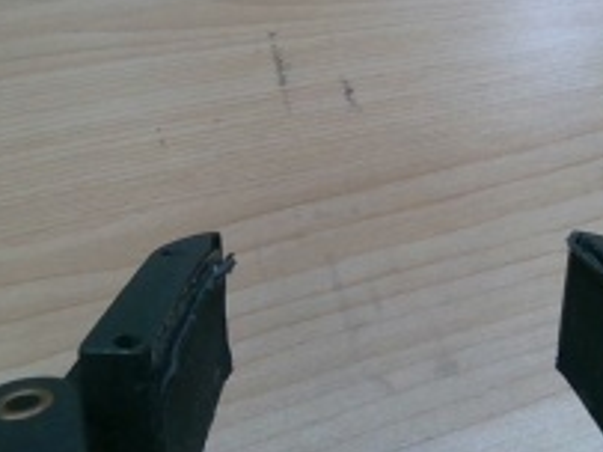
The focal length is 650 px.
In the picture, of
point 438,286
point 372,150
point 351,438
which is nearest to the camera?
point 351,438

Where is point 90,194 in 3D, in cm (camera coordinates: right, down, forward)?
(-6.3, -0.9, 19.6)

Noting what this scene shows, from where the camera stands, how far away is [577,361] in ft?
0.33

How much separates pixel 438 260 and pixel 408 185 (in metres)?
0.03

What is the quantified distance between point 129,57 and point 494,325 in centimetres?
15.6

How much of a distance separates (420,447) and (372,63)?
0.431 ft

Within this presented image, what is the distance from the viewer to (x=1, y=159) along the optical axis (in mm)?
208

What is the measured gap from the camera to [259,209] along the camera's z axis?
18.9 centimetres

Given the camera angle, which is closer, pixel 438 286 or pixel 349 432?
pixel 349 432

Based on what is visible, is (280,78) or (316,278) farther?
(280,78)

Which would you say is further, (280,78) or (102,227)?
(280,78)

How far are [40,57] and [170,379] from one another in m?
0.20

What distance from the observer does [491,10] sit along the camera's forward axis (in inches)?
9.25

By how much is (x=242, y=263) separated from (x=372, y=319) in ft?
0.13

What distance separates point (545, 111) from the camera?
0.20 meters

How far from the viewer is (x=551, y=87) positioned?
0.688 feet

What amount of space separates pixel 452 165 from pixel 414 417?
0.262ft

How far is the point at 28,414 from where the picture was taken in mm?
66

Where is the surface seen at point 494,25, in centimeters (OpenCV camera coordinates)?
(7.0, -7.2, 23.0)

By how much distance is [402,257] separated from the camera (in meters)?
0.17

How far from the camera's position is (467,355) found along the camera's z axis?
0.16 meters

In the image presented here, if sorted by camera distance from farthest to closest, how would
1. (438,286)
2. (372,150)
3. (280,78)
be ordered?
(280,78), (372,150), (438,286)

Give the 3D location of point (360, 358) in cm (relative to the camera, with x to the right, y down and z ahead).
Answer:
(1.5, 3.3, 15.9)
